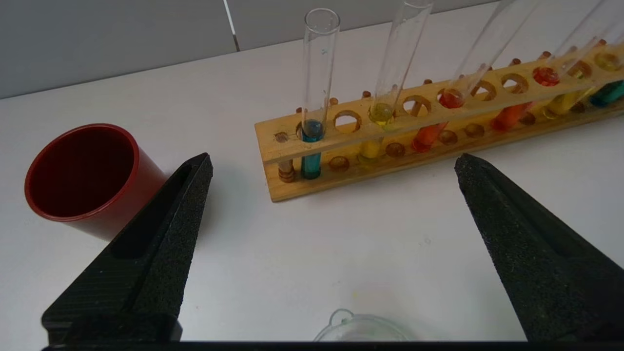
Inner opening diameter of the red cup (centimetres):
8
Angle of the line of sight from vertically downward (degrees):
27
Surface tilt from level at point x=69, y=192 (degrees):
86
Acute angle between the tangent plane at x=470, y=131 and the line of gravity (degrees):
87
